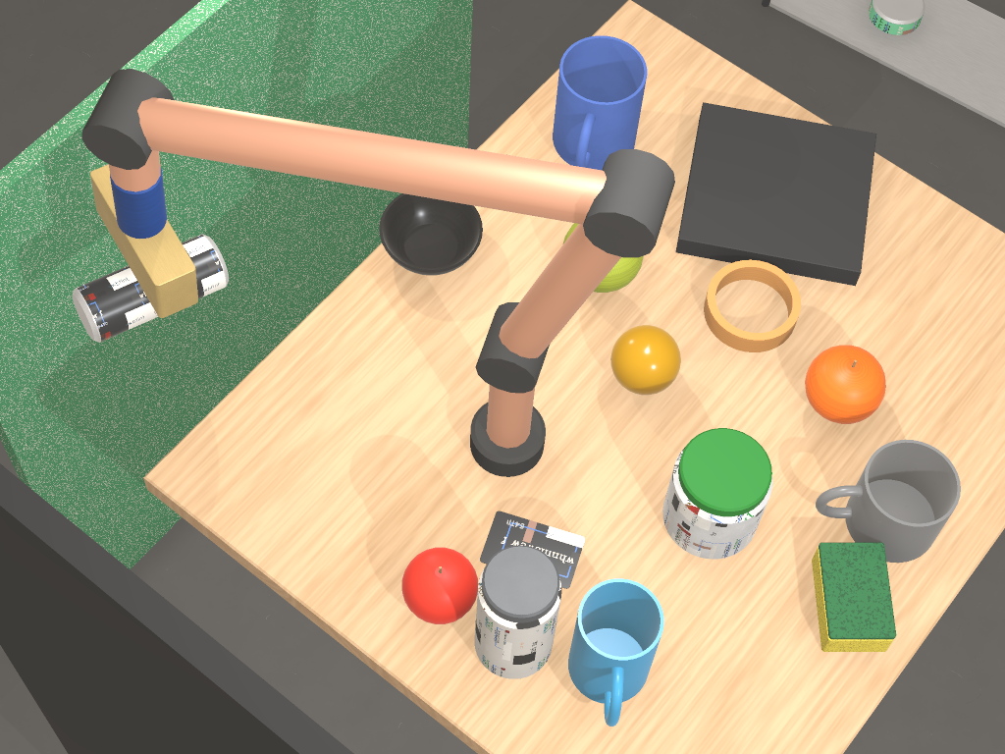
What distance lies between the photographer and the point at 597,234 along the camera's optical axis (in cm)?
123.3

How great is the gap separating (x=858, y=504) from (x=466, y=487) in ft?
1.175

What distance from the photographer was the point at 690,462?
1.508 m

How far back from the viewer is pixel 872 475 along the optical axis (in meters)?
1.602

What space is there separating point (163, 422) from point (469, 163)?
0.964m

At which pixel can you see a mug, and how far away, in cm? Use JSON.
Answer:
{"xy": [618, 632], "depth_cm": 153.6}

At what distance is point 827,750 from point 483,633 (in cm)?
32.0

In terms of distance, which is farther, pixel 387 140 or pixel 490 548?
pixel 490 548

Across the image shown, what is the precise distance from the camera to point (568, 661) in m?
1.517

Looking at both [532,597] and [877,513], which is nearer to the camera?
[532,597]

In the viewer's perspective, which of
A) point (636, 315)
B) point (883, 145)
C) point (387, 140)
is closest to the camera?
point (387, 140)

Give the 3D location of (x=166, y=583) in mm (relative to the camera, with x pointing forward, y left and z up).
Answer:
(2281, 445, -274)

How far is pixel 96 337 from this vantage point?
154.1 centimetres

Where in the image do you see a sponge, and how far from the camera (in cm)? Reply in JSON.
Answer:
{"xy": [853, 597], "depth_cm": 152.3}

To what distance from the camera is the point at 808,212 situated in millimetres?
1737

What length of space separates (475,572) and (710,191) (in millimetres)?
485

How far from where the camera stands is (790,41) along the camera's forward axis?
2.770 metres

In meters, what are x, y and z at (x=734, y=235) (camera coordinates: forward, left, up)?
(1.720, -0.232, 0.142)

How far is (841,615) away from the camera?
4.970ft
